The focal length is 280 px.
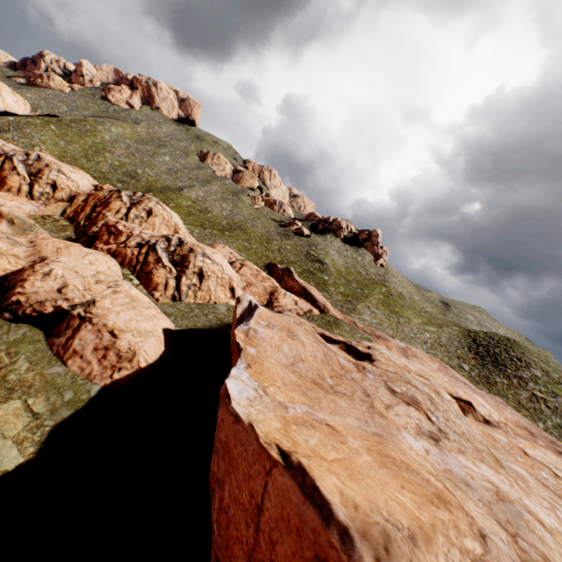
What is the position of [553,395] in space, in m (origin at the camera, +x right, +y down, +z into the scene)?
(37.54, 15.78, 38.69)

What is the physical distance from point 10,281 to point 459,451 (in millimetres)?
34200

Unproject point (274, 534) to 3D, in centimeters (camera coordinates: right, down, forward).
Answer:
(-18, 707, 784)

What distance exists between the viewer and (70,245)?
3127 centimetres

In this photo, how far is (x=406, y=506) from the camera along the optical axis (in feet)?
28.8

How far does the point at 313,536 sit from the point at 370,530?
1432 millimetres

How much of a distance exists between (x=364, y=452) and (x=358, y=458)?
0.86 m

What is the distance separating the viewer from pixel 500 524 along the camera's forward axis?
12062 millimetres

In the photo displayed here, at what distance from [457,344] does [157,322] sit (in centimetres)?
4651

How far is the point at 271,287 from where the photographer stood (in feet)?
134

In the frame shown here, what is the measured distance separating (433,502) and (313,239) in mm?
68503

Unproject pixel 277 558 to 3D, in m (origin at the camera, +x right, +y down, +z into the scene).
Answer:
(-0.11, 7.42, 7.52)

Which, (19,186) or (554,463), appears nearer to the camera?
(554,463)

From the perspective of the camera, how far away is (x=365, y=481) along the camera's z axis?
932 cm

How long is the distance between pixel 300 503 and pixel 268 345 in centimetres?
1240

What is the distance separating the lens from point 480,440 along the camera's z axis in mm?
19281

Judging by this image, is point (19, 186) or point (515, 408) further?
point (19, 186)

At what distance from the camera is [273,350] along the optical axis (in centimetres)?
1980

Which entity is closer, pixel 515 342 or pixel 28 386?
pixel 28 386

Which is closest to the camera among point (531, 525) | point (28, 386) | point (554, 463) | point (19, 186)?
point (531, 525)

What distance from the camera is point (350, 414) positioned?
15.5m

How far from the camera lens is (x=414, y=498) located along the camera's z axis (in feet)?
31.2

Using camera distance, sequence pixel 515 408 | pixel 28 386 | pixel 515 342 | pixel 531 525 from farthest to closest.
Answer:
1. pixel 515 342
2. pixel 515 408
3. pixel 28 386
4. pixel 531 525
